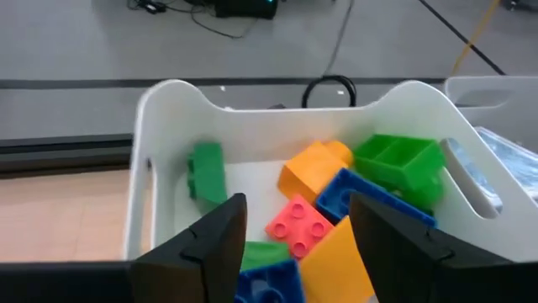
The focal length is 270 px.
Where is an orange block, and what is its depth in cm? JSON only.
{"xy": [311, 169], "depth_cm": 19.0}
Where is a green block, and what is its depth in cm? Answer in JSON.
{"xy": [206, 181], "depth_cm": 17.8}
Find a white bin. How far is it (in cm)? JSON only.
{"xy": [262, 135], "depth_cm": 20.5}
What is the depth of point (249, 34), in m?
1.920
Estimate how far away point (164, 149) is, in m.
0.167
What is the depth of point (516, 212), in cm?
14.6
